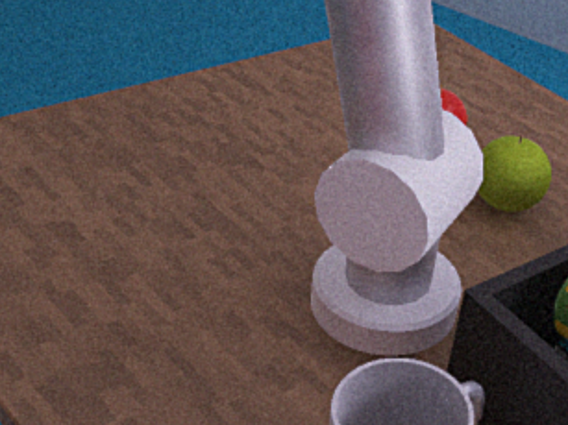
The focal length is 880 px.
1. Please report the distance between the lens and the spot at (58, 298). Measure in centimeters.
About 77 cm from the camera.
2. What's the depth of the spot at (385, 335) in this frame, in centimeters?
70 cm, roughly.
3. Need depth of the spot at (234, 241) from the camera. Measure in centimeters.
Depth: 83 cm.
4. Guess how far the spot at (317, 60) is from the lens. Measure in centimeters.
114 cm, roughly.
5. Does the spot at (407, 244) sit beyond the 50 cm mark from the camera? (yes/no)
Yes
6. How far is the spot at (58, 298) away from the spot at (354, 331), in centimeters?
They're about 24 cm apart.
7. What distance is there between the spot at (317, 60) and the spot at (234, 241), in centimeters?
roughly 39 cm
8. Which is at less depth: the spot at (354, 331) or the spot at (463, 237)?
The nearer one is the spot at (354, 331).
